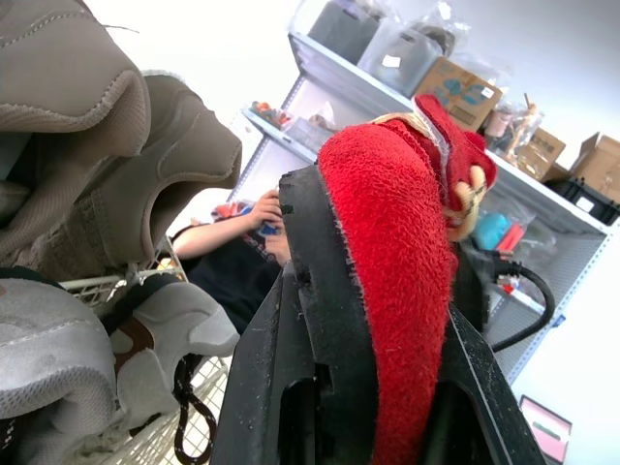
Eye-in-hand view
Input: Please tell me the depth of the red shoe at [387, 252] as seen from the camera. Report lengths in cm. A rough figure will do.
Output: about 6 centimeters
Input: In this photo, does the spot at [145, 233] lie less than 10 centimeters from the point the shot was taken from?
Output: no
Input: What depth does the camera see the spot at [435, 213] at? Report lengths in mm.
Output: about 67 millimeters
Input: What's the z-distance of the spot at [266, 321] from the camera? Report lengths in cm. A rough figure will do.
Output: about 7 centimeters
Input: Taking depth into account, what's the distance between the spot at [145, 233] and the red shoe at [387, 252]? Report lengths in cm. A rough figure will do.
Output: about 17 centimeters
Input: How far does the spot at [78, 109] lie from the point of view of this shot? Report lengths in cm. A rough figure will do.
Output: about 11 centimeters
